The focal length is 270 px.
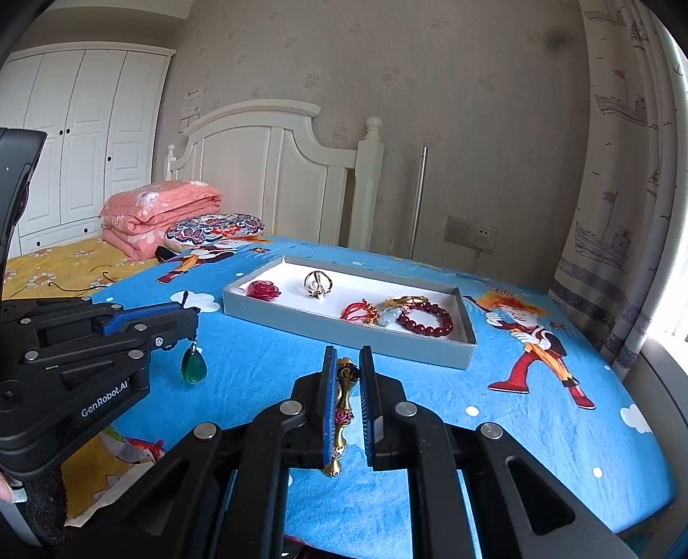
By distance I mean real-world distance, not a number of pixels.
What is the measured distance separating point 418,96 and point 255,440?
3.495 ft

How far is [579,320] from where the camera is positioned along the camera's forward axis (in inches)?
17.49

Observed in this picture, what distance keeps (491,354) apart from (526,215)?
68.6 cm

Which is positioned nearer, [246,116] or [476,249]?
[476,249]

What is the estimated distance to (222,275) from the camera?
0.438 meters

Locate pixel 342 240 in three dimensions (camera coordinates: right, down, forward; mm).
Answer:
(-5, -150, 1048)

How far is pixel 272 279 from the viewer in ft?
1.356

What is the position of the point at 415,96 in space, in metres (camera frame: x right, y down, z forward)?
(0.255, -0.662, 0.811)

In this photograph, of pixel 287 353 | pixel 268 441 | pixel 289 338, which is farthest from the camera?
pixel 289 338

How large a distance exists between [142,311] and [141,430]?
99mm

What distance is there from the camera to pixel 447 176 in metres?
0.842

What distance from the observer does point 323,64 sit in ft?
3.061

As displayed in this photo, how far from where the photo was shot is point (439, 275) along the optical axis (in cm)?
56.2

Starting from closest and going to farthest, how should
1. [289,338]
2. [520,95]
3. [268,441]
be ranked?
[268,441] → [289,338] → [520,95]

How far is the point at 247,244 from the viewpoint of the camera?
1.964ft

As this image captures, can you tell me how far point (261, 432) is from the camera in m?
0.063

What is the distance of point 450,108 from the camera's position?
769 millimetres

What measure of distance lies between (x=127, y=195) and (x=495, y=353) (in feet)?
5.044

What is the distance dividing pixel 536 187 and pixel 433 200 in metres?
0.369

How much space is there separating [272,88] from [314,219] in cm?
73.4

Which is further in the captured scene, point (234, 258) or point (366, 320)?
point (234, 258)

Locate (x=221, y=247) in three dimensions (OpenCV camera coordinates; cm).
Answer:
(-27.1, -7.3, 56.7)

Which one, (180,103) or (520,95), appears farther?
(180,103)
